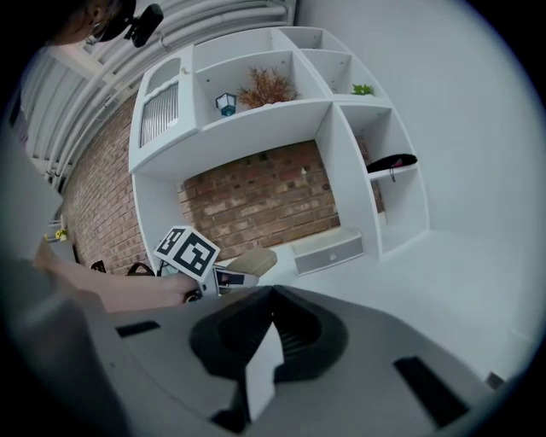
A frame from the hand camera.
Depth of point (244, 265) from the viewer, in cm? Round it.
28 centimeters

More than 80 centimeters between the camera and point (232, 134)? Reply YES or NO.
NO

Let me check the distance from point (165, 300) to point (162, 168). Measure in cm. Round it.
46 centimeters

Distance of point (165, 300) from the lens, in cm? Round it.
14 centimeters

